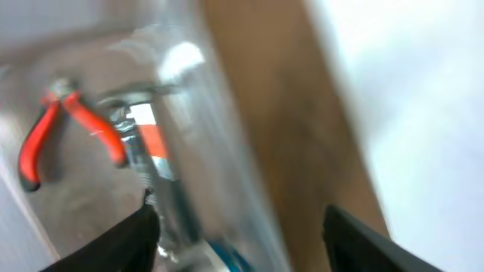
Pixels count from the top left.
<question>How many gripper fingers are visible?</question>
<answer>Two</answer>
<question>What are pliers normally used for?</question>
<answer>They are used for gripping, bending or cutting things such as wire.</answer>
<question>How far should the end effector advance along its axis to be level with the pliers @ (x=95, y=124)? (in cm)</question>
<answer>15.9 cm</answer>
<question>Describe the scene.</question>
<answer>A blurry view shows a pale bin holding red-handled pliers and other tools, including a dark one beside an orange and white patch. A brown strip runs beside the bin, with a bright white area to the right. Dark gripper tips show at the bottom edge.</answer>
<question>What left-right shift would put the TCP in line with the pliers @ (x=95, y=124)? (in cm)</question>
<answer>left: 14.9 cm</answer>
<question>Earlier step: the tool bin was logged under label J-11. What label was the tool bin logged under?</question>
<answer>J-11</answer>
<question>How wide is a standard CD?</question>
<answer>About 12 cm</answer>
